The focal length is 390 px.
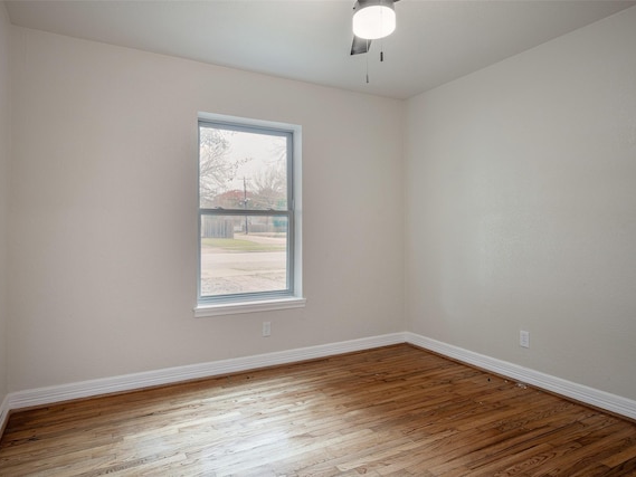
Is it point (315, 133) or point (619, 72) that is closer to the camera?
point (619, 72)

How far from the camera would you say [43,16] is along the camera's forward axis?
2.46 m

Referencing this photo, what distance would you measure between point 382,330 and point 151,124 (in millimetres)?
2965

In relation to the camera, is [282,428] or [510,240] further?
[510,240]

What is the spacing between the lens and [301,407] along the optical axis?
2.67 metres

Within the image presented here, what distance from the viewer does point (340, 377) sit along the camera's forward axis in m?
3.25

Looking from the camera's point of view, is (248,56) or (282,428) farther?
(248,56)

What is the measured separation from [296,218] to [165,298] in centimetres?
140

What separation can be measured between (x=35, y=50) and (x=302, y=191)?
7.42 feet

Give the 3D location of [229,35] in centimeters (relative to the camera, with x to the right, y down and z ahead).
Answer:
(-63, -145, 276)

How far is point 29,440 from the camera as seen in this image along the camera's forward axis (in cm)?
220

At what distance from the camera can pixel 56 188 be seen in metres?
2.70

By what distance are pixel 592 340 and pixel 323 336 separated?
7.02 ft

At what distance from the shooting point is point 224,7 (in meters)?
2.42

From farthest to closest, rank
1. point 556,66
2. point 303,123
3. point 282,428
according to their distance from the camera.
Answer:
point 303,123
point 556,66
point 282,428

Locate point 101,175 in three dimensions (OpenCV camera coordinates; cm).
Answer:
(-161, -47, 284)

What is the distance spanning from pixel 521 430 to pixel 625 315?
1.03m

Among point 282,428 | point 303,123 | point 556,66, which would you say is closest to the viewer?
point 282,428

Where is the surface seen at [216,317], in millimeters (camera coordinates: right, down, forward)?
(-864, 672, 3266)

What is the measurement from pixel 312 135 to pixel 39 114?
217cm

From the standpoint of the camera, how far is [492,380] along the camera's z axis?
321cm

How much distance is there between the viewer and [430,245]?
401 centimetres

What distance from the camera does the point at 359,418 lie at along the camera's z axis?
2.53m
